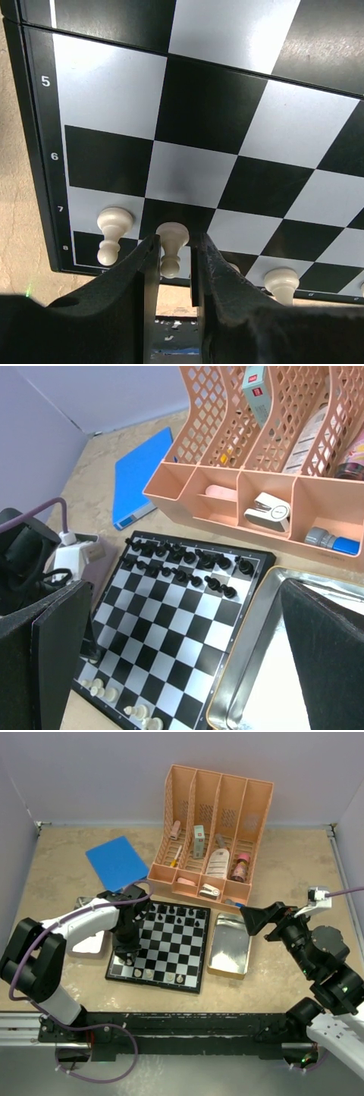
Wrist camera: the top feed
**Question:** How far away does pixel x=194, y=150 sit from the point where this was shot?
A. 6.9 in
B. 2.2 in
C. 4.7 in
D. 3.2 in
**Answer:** C.

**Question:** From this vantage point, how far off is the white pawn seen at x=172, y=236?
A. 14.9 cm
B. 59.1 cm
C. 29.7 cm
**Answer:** A.

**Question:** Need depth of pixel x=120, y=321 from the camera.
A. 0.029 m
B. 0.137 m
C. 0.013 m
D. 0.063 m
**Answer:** D.

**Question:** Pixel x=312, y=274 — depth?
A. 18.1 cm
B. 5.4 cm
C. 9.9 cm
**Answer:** A.

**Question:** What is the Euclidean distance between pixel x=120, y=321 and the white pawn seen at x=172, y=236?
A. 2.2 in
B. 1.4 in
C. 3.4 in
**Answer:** C.

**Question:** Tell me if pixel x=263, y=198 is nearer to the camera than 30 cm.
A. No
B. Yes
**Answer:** B.

